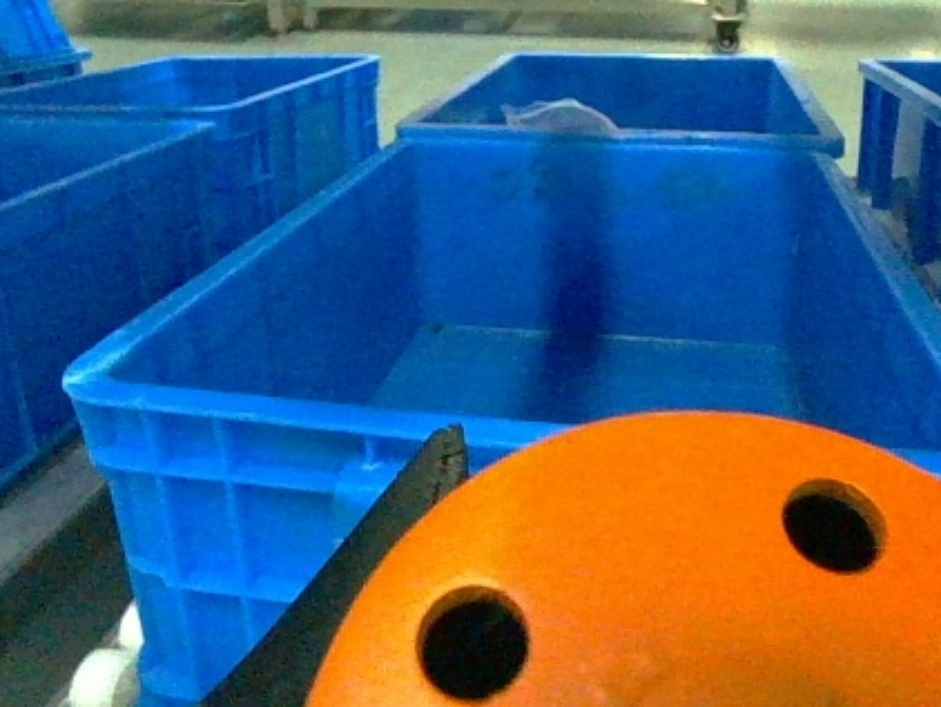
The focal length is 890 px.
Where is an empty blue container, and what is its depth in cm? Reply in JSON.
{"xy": [246, 407], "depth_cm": 29.3}
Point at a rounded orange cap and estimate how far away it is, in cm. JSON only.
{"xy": [734, 607], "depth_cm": 6.6}
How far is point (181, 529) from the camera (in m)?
0.319
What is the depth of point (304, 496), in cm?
30.6
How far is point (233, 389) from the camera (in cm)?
41.8
